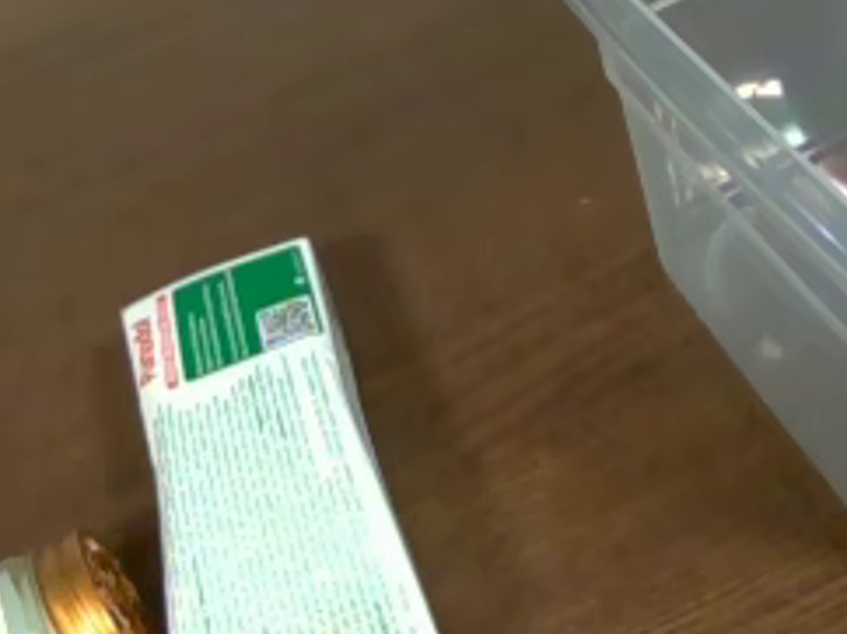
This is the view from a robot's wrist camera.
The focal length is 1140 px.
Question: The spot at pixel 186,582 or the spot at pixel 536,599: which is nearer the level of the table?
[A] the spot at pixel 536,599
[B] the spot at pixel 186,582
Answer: A

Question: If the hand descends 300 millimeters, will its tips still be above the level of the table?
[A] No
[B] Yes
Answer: A

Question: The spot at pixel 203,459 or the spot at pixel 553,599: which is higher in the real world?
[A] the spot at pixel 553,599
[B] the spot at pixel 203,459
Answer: B

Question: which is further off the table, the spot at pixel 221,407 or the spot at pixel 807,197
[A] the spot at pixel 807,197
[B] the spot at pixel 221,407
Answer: A

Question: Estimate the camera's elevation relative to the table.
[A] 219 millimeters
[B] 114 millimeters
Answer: A

